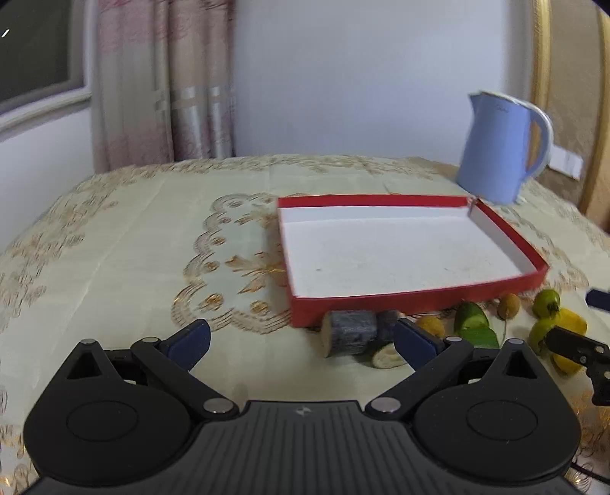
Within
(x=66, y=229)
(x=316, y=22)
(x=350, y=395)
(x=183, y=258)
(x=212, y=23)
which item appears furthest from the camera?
(x=316, y=22)

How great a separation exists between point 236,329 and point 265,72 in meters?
1.242

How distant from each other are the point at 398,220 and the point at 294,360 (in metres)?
0.265

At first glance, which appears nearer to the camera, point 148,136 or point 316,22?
point 148,136

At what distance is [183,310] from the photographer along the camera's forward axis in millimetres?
241

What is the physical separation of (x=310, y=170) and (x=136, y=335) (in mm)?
447

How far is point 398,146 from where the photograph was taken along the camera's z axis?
1.178 metres

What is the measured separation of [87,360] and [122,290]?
210 mm

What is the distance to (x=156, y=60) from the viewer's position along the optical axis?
0.641m

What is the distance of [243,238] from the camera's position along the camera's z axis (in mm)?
343

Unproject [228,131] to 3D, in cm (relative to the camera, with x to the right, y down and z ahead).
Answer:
(-32.0, -52.4, 111.9)

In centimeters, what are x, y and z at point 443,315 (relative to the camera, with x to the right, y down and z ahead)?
(13.2, 5.8, 24.2)

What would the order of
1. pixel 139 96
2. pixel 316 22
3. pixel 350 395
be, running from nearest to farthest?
pixel 350 395, pixel 139 96, pixel 316 22

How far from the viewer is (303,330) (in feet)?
0.755

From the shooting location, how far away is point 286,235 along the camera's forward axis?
34.4 centimetres

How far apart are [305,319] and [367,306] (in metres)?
0.050

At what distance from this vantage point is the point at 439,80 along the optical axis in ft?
3.190

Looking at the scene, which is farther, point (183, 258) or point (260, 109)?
point (260, 109)

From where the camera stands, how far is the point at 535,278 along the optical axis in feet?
0.816

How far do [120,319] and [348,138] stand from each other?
3.929ft

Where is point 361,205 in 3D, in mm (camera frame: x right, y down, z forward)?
(80, -65, 380)

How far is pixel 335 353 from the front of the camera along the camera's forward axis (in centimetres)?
19.5
